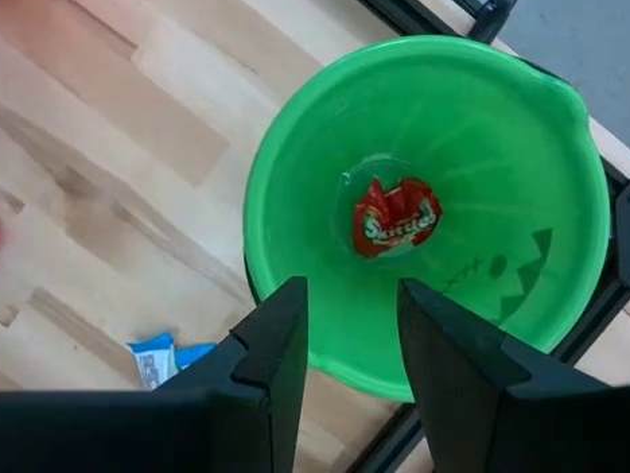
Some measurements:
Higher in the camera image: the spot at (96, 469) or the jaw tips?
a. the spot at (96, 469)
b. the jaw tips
b
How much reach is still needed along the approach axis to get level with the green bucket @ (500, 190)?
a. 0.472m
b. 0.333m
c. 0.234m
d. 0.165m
d
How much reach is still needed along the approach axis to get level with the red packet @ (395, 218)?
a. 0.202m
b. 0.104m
a
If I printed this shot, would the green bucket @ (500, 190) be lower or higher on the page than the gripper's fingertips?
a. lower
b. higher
b
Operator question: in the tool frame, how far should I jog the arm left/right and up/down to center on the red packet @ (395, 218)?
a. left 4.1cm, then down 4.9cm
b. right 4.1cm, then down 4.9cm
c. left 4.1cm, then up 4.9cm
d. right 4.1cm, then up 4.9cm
b
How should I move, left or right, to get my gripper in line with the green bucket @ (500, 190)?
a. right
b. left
a
